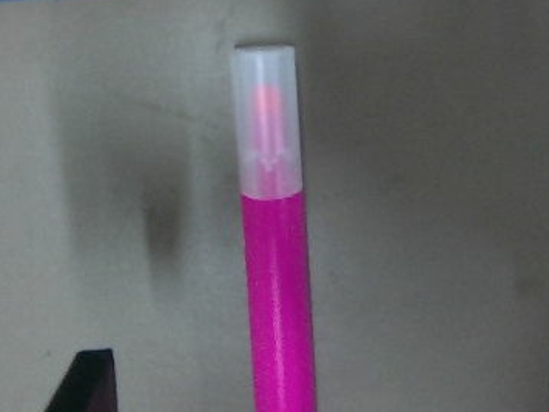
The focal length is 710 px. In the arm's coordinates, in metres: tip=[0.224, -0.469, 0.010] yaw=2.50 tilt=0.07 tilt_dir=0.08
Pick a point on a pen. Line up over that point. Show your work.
Pen: pixel (284, 337)
Where the gripper would land: (327, 319)
Offset right in the picture ≈ -0.010 m
Offset up in the picture ≈ -0.003 m
Picture right, in the arm's axes = (cos(yaw), sin(yaw)) = (cos(2.50), sin(2.50)) = (-0.801, 0.598)
Picture up, in the arm's axes = (-sin(yaw), cos(yaw)) = (-0.598, -0.801)
Move = offset right × picture right + offset up × picture up = -0.010 × (-0.801, 0.598) + (-0.003) × (-0.598, -0.801) = (0.010, -0.004) m
Target = tip + move = (0.224, -0.469) + (0.010, -0.004) = (0.234, -0.473) m
Length of the move = √(0.010² + (-0.004)²) = 0.011 m
Lined up before moving (within 0.02 m)? 0.011 < 0.02, so yes
